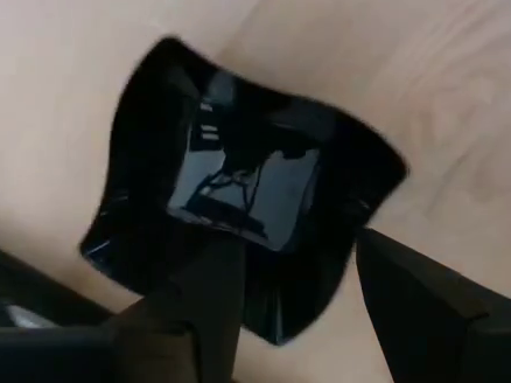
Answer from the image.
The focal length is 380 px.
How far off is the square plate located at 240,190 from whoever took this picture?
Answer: 13.5 cm.
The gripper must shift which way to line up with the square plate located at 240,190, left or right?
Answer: Left.
